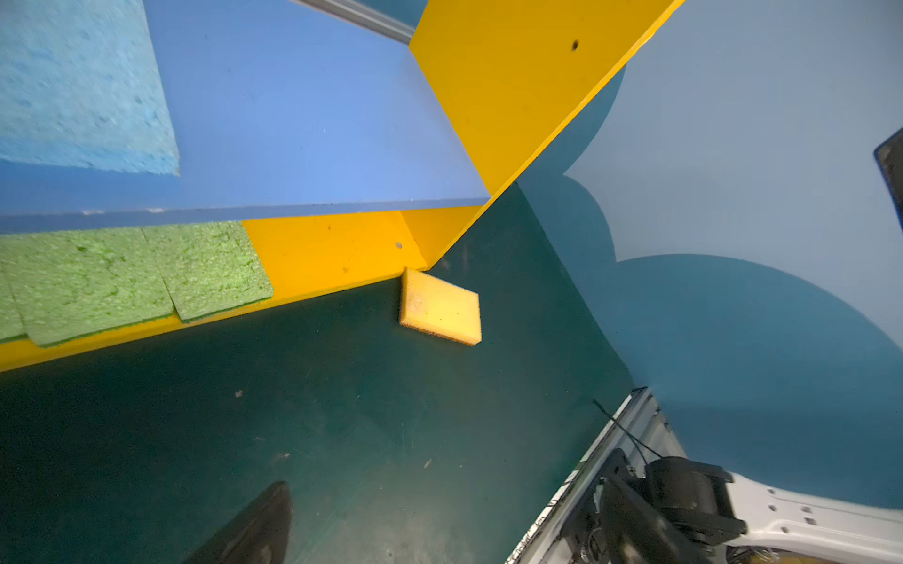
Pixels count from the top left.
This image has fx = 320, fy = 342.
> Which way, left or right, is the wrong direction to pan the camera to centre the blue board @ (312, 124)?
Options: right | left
right
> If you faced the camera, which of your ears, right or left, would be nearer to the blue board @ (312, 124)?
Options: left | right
right
